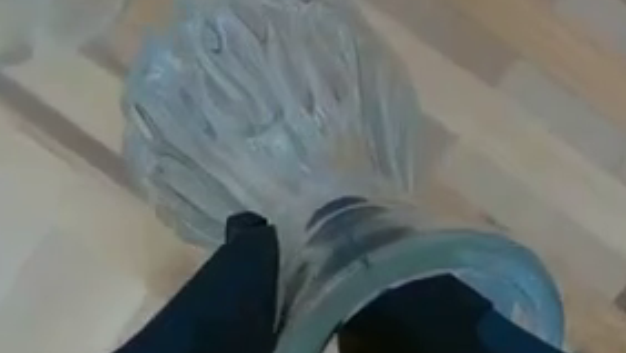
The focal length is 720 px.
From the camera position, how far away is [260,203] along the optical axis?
117 mm

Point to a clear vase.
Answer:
[271,112]

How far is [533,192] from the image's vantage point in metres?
0.20

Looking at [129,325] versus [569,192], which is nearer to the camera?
[569,192]

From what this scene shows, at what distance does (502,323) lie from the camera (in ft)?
0.24

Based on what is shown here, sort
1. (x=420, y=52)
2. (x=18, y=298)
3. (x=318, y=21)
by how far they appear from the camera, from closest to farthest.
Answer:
(x=318, y=21) → (x=420, y=52) → (x=18, y=298)

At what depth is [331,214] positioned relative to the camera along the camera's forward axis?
110 mm

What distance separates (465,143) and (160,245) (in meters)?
0.09

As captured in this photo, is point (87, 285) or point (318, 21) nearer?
point (318, 21)

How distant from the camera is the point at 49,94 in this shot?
0.19 m

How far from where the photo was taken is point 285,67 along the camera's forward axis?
122 mm

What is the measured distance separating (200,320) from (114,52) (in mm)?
127

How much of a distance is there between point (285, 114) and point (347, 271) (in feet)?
0.13

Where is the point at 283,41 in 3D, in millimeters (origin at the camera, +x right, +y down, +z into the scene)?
(-5, -24, 123)

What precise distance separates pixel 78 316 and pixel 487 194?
25.4 centimetres

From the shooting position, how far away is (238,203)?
0.12m

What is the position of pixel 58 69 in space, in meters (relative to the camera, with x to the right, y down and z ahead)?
(-0.068, -0.029, 0.185)

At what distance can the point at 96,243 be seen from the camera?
0.20 metres
